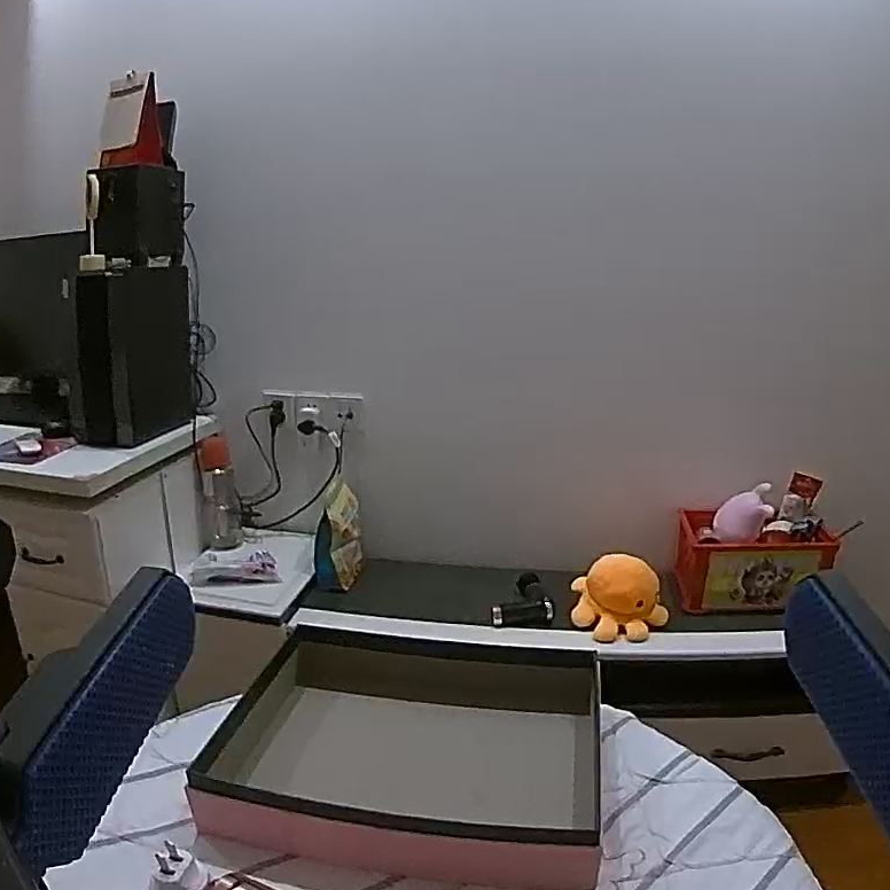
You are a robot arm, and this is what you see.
To reach the red crate at [712, 570] from the image centre, should the gripper move away from or towards the image's right edge? -> towards
If the robot grabbed at the view's centre and missed the orange plush octopus, which way should the next attempt move, left or right? -> right
Which side of the image centre has room free of the red crate at [712, 570], right or left? -> left
Suppose the image is cut down the middle and the two halves trade places. Would the orange plush octopus then sit in the right-hand half? -> no
